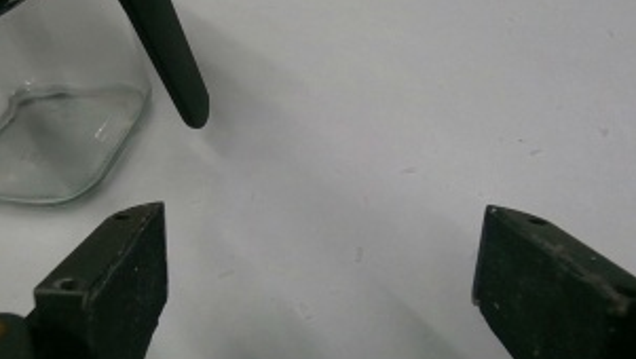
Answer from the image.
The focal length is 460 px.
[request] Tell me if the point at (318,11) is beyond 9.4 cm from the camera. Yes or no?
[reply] Yes.
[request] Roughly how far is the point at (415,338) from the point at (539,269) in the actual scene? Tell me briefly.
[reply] approx 5.0 cm
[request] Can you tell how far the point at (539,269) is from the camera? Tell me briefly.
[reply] Looks like 7.8 cm.
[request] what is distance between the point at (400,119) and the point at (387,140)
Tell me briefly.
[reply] Estimated: 1.2 cm.
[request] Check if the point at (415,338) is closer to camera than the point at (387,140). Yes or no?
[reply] Yes.
